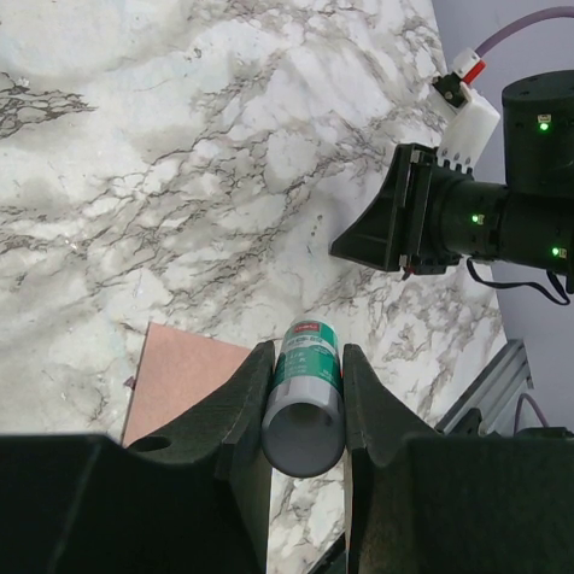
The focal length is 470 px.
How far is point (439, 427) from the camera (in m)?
0.574
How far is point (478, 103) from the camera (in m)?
0.360
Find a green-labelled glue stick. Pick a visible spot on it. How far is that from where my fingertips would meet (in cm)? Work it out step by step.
Where the fingertips would meet: pixel (310, 355), depth ≈ 14.9 cm
Green-labelled glue stick: pixel (305, 391), depth ≈ 10.0 cm
Forward = object depth - fingertip depth = 10.0 - 14.9 = -4.9 cm
Right of the fingertips ≈ 0.1 cm
Down from the fingertips ≈ 0.1 cm
Distance = sqrt(forward^2 + right^2 + down^2) = sqrt((-4.9)^2 + 0.1^2 + 0.1^2) = 4.9 cm
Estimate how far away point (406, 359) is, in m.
0.532
